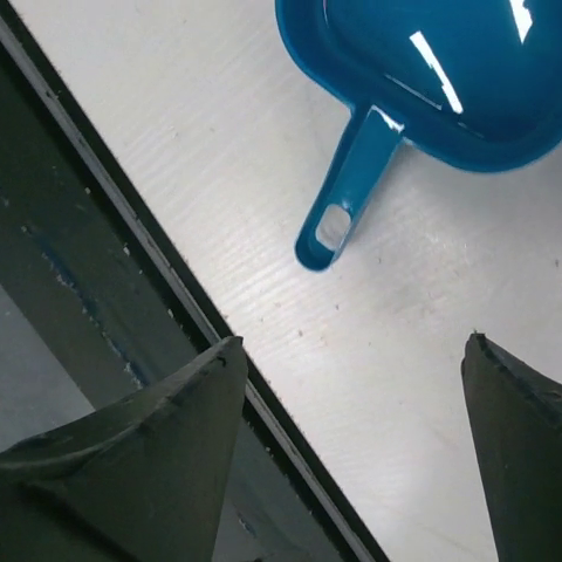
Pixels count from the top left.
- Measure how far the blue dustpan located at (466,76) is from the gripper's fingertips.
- about 10.8 centimeters
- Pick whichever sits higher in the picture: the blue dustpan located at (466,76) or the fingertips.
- the blue dustpan located at (466,76)
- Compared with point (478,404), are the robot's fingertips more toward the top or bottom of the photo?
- top
